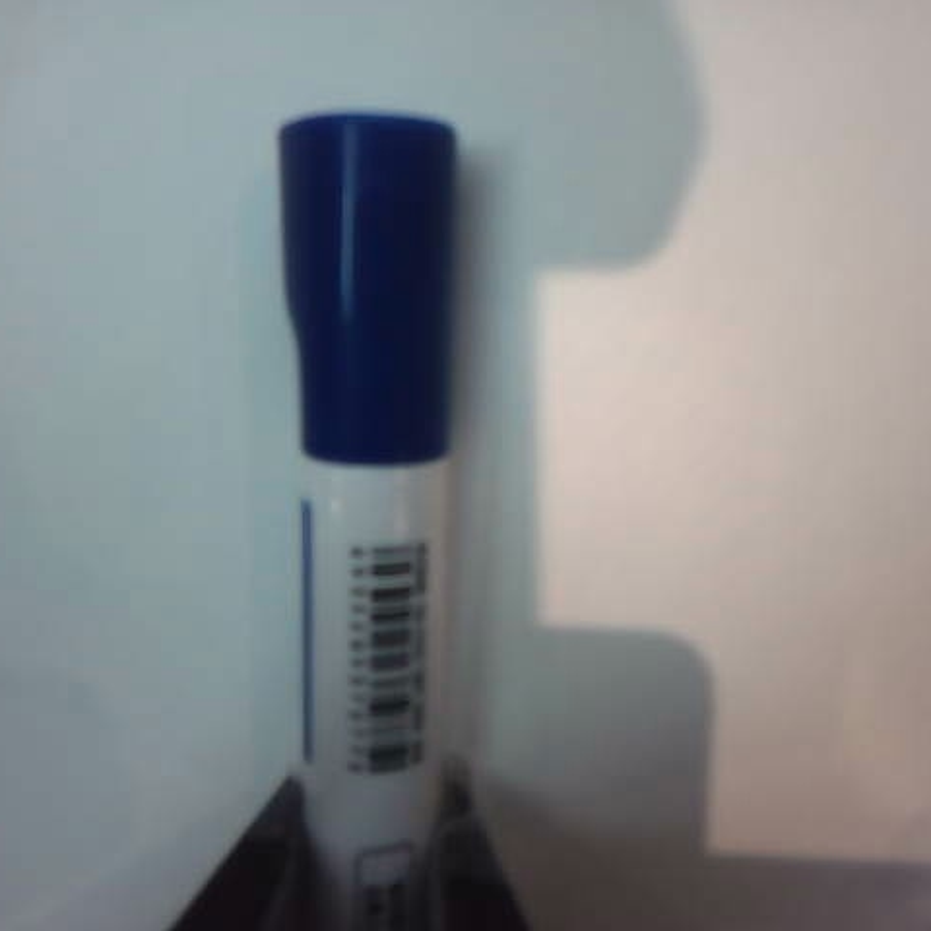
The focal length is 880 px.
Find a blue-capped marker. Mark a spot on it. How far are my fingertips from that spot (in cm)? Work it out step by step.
Where the fingertips would meet: pixel (370, 820), depth ≈ 9.5 cm
Blue-capped marker: pixel (365, 175), depth ≈ 7.2 cm
Forward = object depth - fingertip depth = 7.2 - 9.5 = -2.3 cm
Right of the fingertips ≈ 0.2 cm
Down from the fingertips ≈ -6.2 cm
Straight-line distance = sqrt(forward^2 + right^2 + down^2) = sqrt((-2.3)^2 + 0.2^2 + (-6.2)^2) = 6.6 cm
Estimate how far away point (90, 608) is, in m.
0.099
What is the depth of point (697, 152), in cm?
8.2
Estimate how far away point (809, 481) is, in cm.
8.9
